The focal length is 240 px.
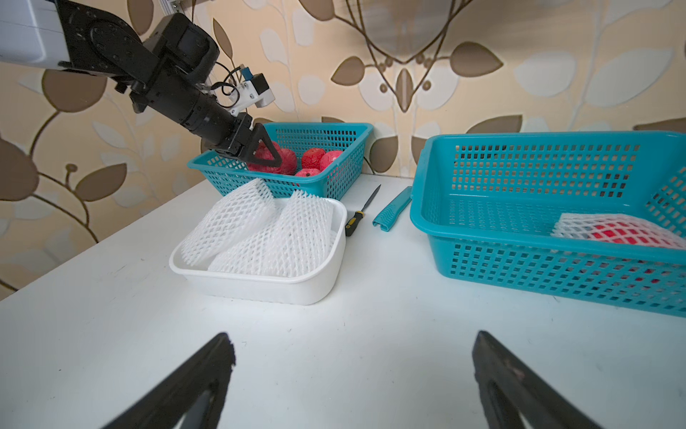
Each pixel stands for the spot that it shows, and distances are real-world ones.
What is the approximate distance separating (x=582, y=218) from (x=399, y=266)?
0.722 ft

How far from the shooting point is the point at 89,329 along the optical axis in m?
0.347

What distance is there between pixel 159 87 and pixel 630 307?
61.9 centimetres

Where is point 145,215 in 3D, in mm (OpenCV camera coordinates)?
(-556, 12, 656)

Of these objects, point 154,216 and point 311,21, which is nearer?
point 311,21

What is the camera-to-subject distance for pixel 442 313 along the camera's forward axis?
288 mm

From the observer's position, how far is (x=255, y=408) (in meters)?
0.240

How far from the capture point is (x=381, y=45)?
46.5 centimetres

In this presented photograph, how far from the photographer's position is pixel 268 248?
0.331 metres

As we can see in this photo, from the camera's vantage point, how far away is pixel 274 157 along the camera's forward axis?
0.479 meters

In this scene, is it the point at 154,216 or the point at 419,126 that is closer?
the point at 419,126

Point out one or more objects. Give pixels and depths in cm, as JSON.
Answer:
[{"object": "tub", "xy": [259, 289], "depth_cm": 31.2}]

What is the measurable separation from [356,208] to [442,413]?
0.327m

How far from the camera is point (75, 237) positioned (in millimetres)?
545

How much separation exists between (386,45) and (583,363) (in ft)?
1.681

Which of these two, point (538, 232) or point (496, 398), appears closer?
point (496, 398)

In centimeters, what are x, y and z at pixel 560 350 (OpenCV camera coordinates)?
(21.1, 13.0, 23.9)

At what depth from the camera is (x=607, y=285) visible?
0.243 metres
